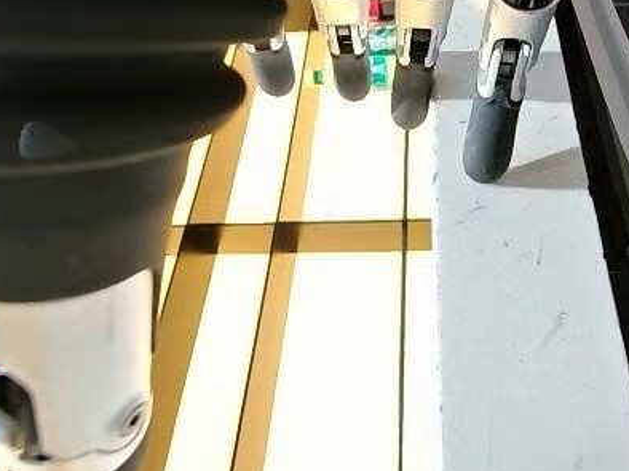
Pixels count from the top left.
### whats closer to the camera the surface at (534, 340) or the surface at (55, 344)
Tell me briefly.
The surface at (55, 344), by the look of it.

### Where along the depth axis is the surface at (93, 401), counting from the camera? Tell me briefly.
Maybe 2.9 in.

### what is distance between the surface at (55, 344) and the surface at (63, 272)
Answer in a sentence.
That's roughly 0.4 in.

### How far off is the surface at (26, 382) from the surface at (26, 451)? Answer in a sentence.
I'd say 0.5 in.

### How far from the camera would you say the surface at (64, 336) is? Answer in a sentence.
It's roughly 2.6 in from the lens.

